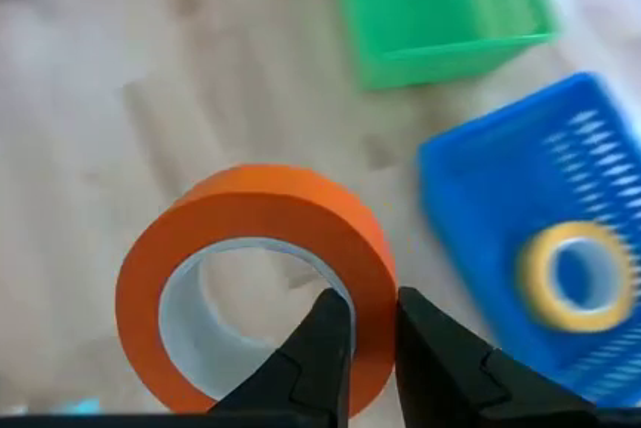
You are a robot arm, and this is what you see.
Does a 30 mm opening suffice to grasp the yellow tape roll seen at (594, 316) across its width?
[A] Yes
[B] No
[B]
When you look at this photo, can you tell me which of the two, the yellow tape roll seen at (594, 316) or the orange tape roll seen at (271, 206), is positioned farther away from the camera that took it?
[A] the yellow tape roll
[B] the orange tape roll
[A]
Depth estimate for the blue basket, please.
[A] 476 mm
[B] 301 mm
[B]
